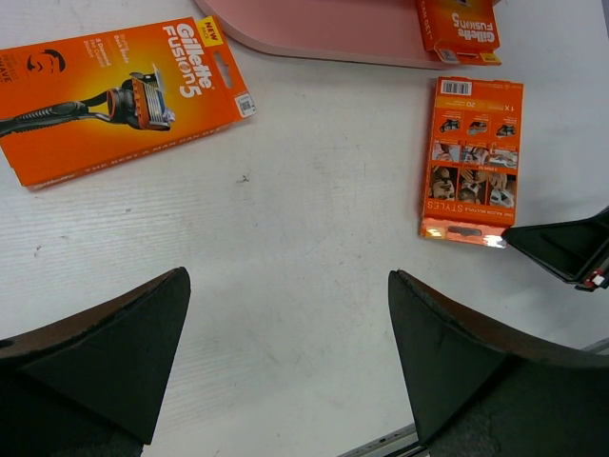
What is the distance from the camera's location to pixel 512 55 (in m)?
0.545

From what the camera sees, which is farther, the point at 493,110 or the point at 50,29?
the point at 493,110

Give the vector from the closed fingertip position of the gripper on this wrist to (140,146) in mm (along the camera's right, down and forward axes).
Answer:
(-129, -89, 159)

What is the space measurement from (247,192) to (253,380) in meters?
0.178

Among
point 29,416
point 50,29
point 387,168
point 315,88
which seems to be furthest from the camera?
point 387,168

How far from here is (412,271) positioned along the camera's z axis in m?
0.436

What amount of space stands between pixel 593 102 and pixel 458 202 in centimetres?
40.1

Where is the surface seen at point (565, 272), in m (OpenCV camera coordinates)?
(0.272, 0.041, 0.382)

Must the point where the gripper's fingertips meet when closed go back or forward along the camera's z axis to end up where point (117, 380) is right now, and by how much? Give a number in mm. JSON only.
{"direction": "back", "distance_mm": 57}

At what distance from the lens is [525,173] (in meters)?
0.532

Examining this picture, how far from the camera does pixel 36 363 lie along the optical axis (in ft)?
0.211

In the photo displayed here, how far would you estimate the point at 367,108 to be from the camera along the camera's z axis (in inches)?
16.98

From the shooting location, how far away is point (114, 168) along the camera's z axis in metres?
0.319

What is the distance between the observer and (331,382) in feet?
1.254

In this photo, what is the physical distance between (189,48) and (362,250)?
26.0 centimetres

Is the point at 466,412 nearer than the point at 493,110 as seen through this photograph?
Yes

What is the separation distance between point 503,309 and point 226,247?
374 millimetres

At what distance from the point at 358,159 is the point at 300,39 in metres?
0.137

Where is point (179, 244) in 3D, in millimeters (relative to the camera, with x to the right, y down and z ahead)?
(-110, 10, 335)

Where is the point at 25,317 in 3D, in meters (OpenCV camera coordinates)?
(-0.213, 0.065, 0.284)

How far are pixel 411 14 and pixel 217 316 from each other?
1.314ft

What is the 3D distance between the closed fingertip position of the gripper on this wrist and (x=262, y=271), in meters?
0.218

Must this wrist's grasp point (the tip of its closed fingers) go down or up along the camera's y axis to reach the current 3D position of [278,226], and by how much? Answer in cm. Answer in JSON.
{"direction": "up", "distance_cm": 2.4}

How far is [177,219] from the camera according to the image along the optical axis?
0.336 m

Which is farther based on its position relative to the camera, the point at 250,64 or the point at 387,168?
the point at 387,168

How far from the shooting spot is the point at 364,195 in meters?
0.419

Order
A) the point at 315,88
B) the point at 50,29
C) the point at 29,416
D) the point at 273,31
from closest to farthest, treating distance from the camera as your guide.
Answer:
the point at 29,416
the point at 50,29
the point at 273,31
the point at 315,88
